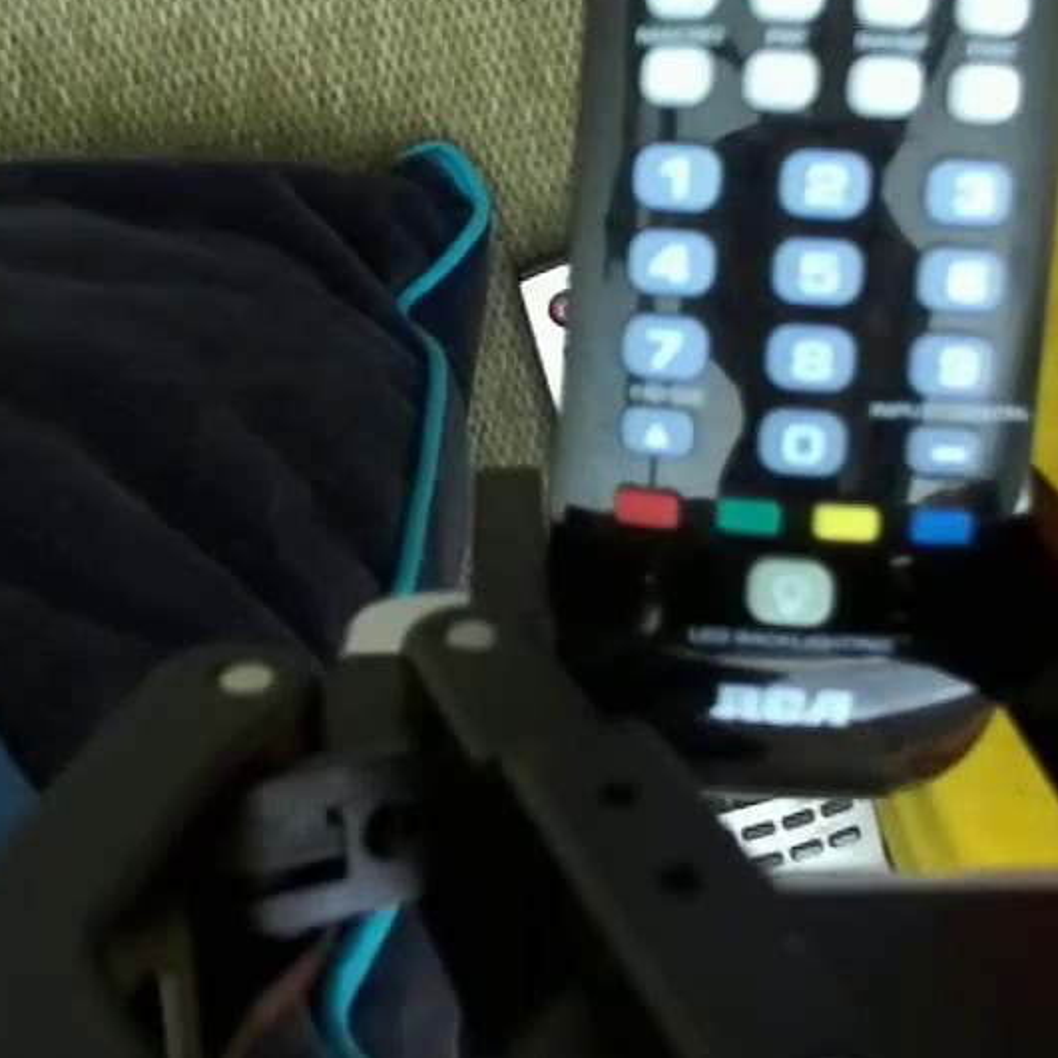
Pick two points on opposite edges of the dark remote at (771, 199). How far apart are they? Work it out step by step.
Physical span: about 4.6 cm
Opposite edges: (577, 186), (1052, 219)
Span in pixels = sqrt((1052 - 577)^2 + (219 - 186)^2) = 476 px
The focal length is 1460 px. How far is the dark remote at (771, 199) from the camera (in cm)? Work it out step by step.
Distance from the camera = focal length * physical span / span in pixels = 1460 * 4.6 / 476 = 14.1 cm
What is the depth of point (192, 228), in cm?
27.5
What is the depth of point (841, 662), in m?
0.148
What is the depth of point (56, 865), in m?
0.096
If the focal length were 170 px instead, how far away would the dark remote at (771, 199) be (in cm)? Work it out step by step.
Distance from the camera = focal length * physical span / span in pixels = 170 * 4.6 / 476 = 1.6 cm
